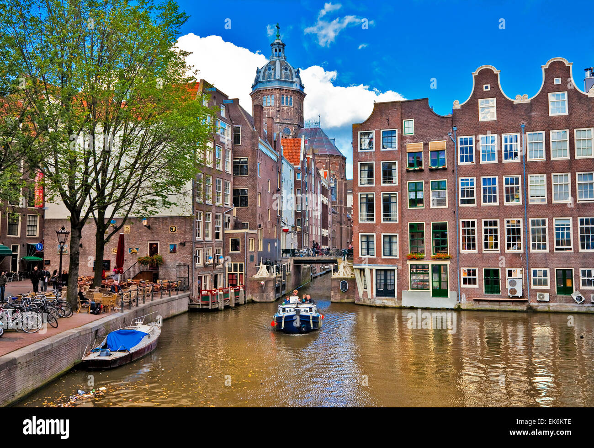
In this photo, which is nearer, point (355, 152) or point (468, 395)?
point (468, 395)

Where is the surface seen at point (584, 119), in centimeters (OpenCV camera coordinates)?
(2445, -893, 3772)

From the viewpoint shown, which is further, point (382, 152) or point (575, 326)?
point (382, 152)

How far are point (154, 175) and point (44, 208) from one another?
14.6 m

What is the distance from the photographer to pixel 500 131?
3950 centimetres

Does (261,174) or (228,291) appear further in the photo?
(261,174)

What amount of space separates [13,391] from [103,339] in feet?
21.9

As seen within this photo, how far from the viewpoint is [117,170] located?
1014 inches

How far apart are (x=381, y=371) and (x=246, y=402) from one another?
703 centimetres

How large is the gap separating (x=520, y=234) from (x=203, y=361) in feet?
98.3

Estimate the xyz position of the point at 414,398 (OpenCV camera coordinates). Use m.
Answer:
(4.36, 6.46, 16.42)

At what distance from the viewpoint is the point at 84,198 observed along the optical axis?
24.3m

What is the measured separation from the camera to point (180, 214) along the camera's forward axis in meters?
38.5

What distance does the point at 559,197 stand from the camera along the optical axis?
1495 inches

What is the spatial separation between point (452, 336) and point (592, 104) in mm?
24842

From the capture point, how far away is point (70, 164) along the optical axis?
23547 mm

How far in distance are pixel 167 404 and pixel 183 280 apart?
23357 mm

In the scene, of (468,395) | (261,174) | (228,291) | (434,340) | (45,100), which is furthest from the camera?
(261,174)

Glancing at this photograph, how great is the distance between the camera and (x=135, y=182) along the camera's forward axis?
27469mm

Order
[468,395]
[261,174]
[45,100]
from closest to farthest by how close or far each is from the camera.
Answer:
1. [468,395]
2. [45,100]
3. [261,174]

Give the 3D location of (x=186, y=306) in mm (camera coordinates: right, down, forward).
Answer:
(-9232, 6833, 36906)

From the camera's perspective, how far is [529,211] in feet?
126

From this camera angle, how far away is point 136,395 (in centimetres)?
1623
